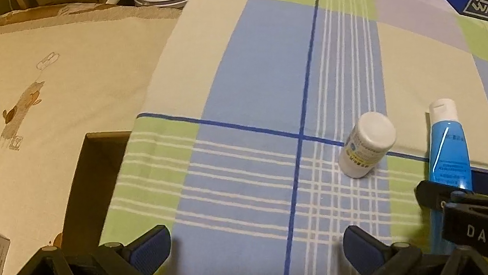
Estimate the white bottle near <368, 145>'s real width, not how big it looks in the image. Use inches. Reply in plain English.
In reality, the white bottle near <368, 145> is 1.0 in wide.
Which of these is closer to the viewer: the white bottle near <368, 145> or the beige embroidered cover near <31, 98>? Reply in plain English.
From the camera's viewpoint, the closer of the white bottle near <368, 145> and the beige embroidered cover near <31, 98> is the white bottle.
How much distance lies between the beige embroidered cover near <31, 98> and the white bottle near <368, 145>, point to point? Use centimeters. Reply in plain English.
The beige embroidered cover near <31, 98> and the white bottle near <368, 145> are 75.3 cm apart.
